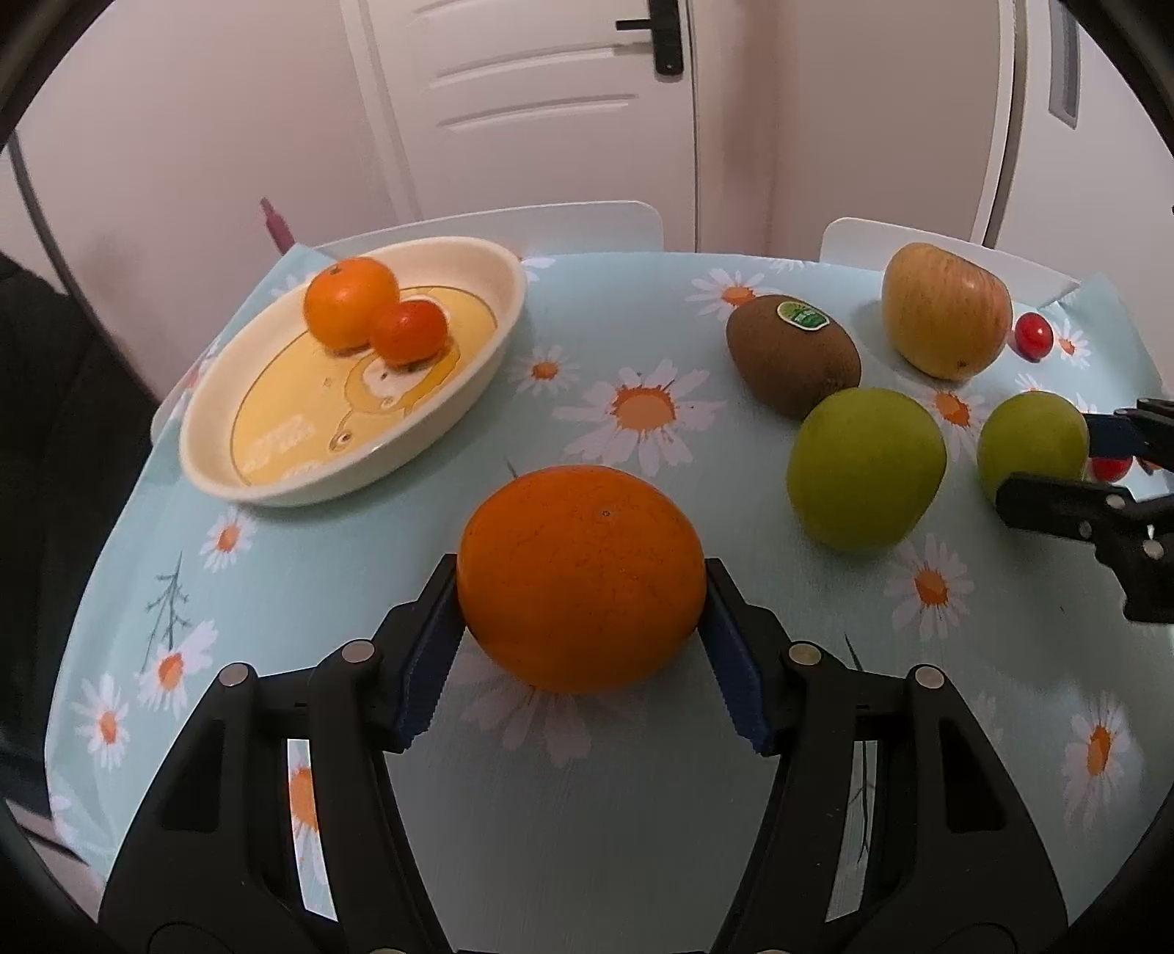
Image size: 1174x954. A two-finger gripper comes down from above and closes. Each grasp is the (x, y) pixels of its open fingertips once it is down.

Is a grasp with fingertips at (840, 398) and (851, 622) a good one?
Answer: Yes

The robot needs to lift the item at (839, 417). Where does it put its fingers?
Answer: [[766, 437], [936, 549]]

